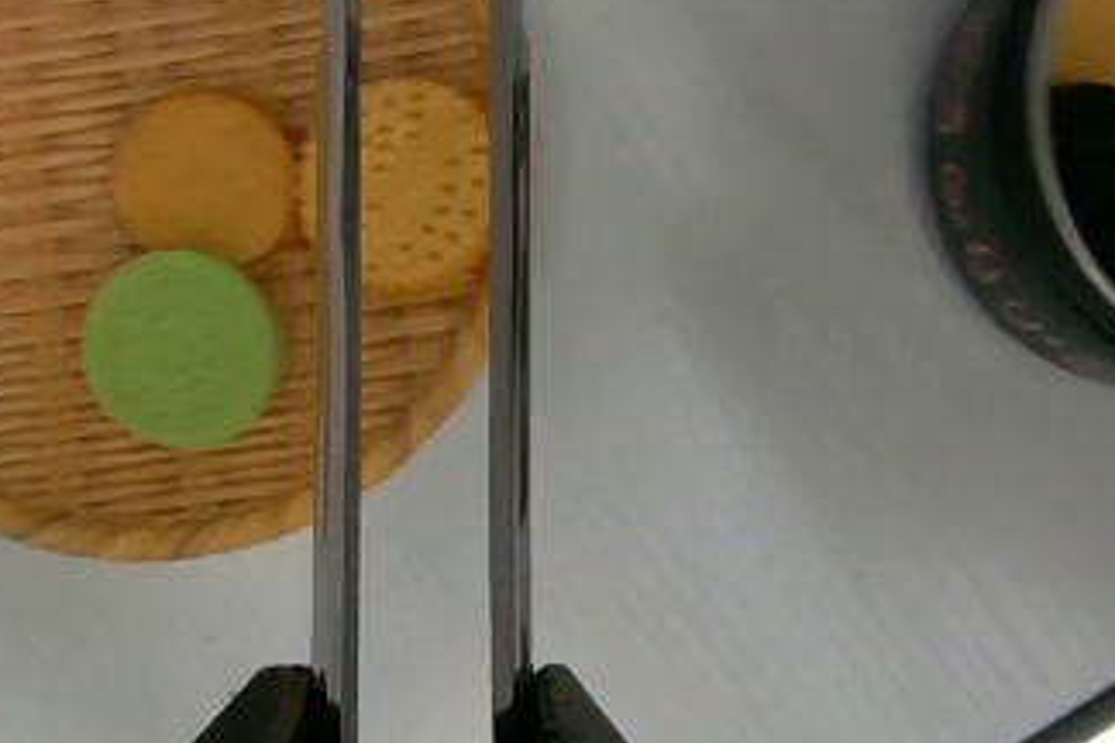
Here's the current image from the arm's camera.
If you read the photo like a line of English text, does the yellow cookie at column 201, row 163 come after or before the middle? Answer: before
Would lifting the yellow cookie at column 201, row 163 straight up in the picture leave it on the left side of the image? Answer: yes
